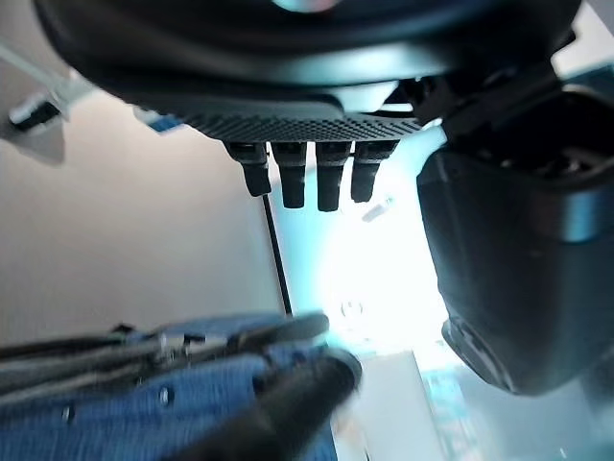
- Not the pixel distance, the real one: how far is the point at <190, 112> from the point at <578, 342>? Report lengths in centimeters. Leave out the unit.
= 10.3
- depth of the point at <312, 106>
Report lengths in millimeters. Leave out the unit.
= 62
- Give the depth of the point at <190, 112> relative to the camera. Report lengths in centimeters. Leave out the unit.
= 6.2
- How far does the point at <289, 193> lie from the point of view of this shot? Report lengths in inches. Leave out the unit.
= 6.2
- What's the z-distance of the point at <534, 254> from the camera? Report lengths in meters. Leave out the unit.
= 0.062
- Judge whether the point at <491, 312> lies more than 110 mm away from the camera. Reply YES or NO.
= NO
